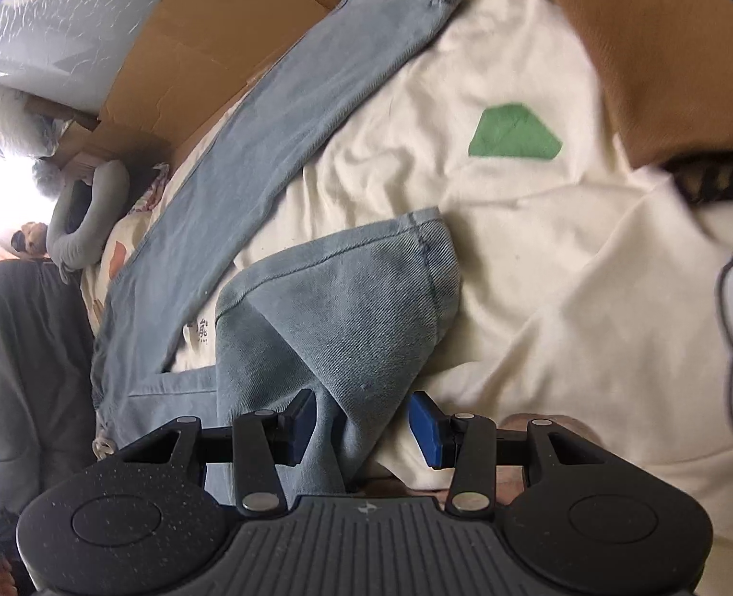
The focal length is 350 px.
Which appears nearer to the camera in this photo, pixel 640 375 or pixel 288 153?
pixel 640 375

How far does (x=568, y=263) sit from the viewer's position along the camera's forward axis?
152mm

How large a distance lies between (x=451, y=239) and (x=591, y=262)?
0.075 meters

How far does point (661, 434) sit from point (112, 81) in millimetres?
943

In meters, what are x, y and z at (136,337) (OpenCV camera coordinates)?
(-0.413, 0.066, 0.548)

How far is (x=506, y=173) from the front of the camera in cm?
18.5

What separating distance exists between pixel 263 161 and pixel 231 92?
0.387m

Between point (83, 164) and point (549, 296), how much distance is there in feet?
3.480

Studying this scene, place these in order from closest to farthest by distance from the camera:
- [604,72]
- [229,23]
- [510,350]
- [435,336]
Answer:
[604,72]
[510,350]
[435,336]
[229,23]

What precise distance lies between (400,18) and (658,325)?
12.88 inches

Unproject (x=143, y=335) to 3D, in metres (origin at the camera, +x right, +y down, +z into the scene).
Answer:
(-0.380, 0.060, 0.525)

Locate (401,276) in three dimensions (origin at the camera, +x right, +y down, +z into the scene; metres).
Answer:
(0.018, -0.011, 0.186)

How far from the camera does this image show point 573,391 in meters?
0.130

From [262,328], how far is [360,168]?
14.2cm

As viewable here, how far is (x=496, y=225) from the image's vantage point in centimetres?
18.3

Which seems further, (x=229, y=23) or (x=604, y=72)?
(x=229, y=23)

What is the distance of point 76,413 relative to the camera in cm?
65.8

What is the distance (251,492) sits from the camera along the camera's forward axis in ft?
0.199

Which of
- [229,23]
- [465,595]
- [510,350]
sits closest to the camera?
[465,595]

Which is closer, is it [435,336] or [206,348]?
[435,336]

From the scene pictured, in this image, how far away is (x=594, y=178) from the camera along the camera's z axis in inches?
5.83

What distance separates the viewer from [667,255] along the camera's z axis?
0.114m

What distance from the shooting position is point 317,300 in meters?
0.183
